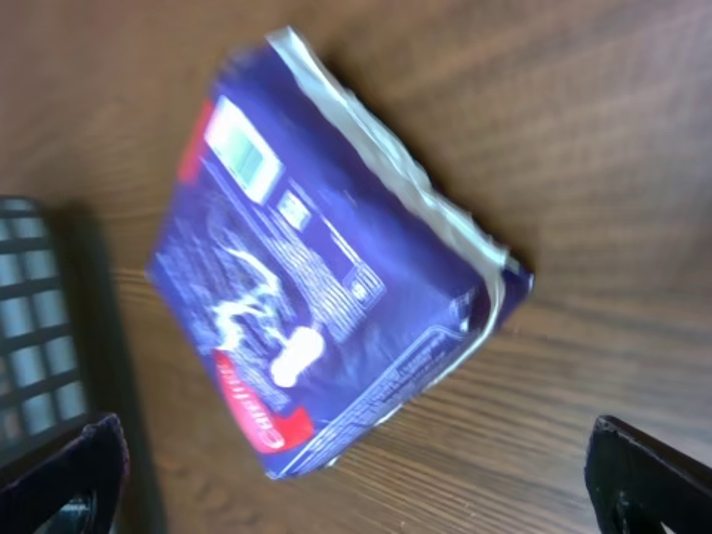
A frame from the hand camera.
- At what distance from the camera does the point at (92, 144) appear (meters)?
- Its depth is about 0.375m.
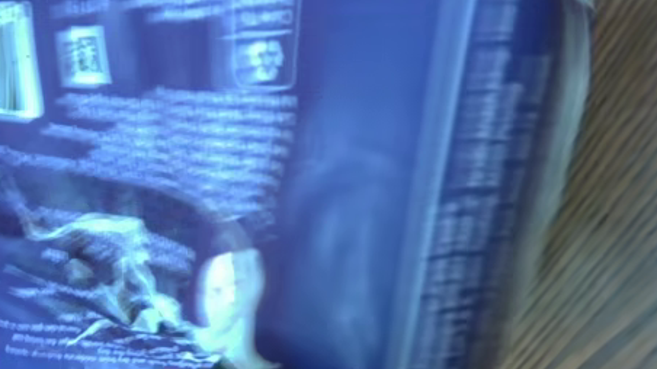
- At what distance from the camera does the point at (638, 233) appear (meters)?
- Its depth is about 0.140m.
